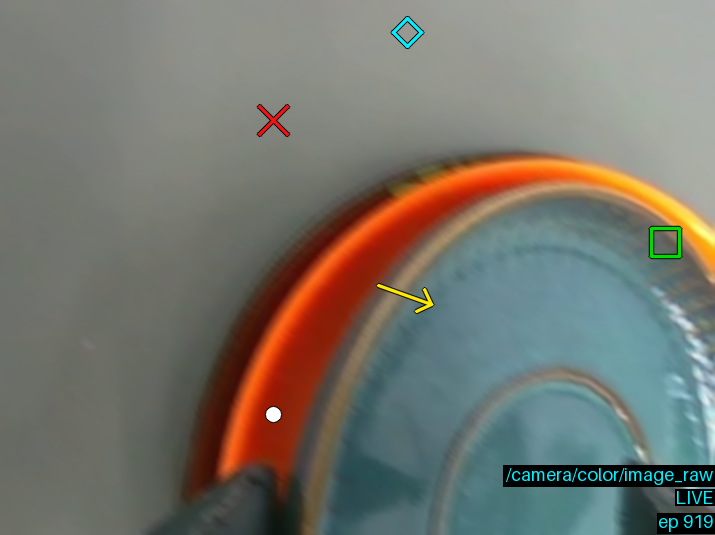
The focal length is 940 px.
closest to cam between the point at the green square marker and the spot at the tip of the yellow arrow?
the spot at the tip of the yellow arrow
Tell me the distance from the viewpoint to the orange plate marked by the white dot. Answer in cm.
~16.7 centimeters
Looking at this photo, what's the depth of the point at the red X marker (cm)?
~21.1 centimeters
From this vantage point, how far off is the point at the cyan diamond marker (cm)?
~22.5 centimeters
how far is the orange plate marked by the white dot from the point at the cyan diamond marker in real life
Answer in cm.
~10.3 centimeters
